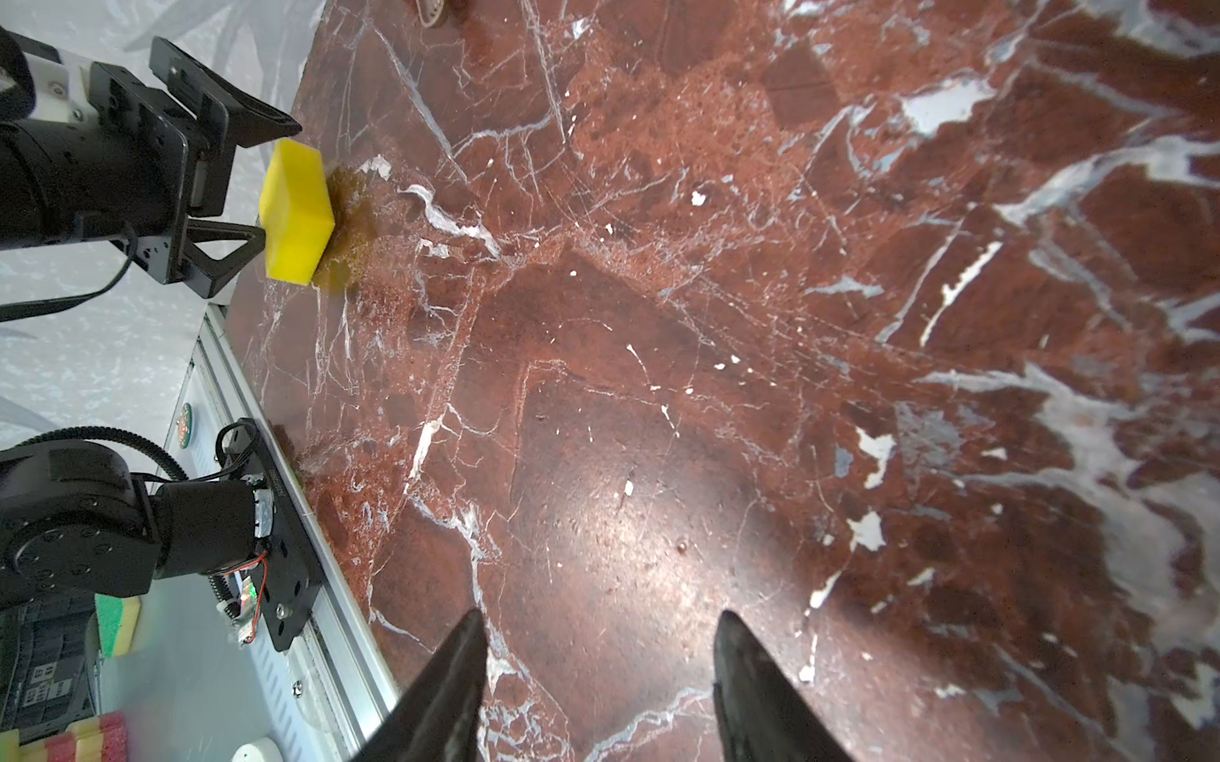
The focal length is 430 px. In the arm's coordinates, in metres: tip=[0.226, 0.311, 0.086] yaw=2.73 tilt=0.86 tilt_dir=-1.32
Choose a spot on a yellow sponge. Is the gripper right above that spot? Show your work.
Yellow sponge: pixel (294, 202)
Spot straight below the gripper: (711, 563)
Gap right in the image ≈ -0.299 m
Gap up in the image ≈ 0.218 m
Image right, in the arm's axes = (cos(yaw), sin(yaw)) = (cos(2.73), sin(2.73)) = (-0.916, 0.400)
Image up, in the arm's axes = (-sin(yaw), cos(yaw)) = (-0.400, -0.916)
Move = gap right * image right + gap up * image up = -0.299 * (-0.916, 0.400) + 0.218 * (-0.400, -0.916) = (0.187, -0.319) m
Target = tip + move = (0.226, 0.311) + (0.187, -0.319) = (0.413, -0.008) m
Length of the move = sqrt(0.187^2 + (-0.319)^2) = 0.370 m
Lined up (within 0.02 m)? 0.370 >= 0.02, so no
